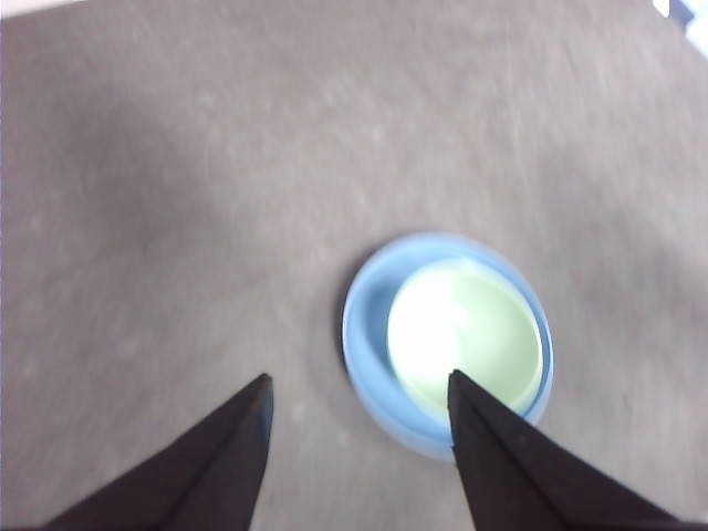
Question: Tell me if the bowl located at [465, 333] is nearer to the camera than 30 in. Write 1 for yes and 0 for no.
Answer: 1

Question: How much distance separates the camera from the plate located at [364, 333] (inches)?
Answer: 18.0 in

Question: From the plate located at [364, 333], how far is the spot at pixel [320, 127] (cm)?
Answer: 23.0 cm

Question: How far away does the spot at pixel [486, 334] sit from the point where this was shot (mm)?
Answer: 485 mm

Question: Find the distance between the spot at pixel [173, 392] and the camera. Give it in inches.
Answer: 16.1 in

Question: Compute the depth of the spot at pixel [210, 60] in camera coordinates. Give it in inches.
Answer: 21.2 in

